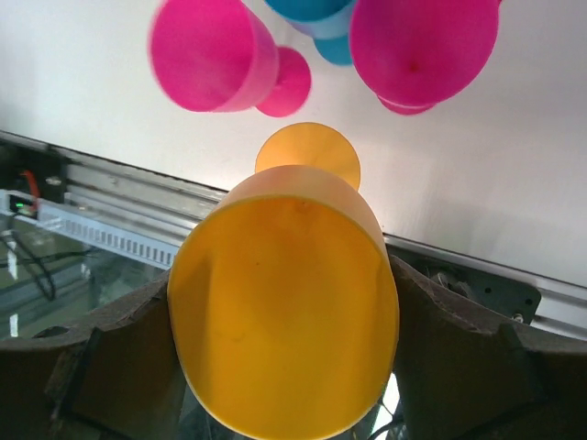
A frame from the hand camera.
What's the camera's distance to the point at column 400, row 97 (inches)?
8.7 in

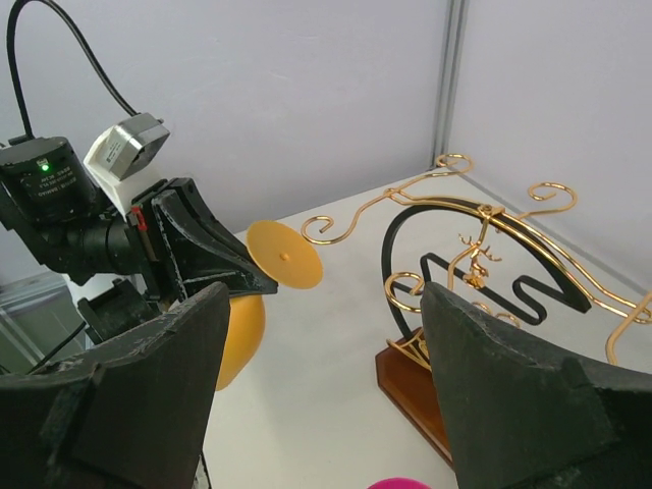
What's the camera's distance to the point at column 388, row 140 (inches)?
37.9 in

